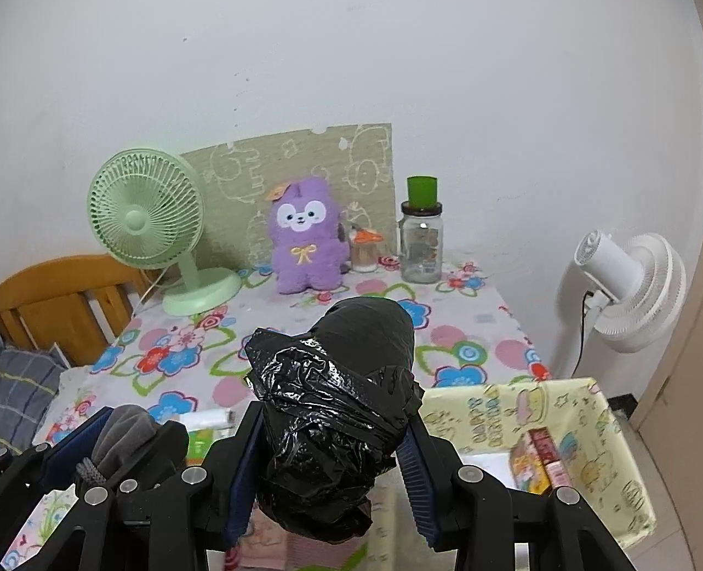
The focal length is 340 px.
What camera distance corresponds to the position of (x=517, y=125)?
1.961 ft

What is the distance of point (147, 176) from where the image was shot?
425mm

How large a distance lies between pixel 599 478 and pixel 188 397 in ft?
1.54

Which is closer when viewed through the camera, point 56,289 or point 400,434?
point 400,434

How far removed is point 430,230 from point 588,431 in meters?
0.41

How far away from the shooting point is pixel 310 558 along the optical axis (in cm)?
21.0

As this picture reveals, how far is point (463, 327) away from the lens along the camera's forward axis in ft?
1.58

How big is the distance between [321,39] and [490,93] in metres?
0.35

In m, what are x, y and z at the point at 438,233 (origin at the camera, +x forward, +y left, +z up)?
(0.569, -0.151, 0.091)

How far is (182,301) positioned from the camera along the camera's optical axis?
59.2cm

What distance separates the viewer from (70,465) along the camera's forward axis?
0.295 ft

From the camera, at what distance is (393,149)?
0.64m

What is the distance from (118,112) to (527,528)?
0.88m

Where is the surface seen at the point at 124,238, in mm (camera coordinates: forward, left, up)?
(457, 364, 87)

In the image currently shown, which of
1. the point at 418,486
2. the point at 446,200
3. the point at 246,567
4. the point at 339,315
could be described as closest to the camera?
the point at 418,486

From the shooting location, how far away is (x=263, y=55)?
535 mm

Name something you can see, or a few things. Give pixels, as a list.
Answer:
- white fan (630, 284)
- yellow patterned fabric box (553, 443)

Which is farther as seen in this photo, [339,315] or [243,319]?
[243,319]
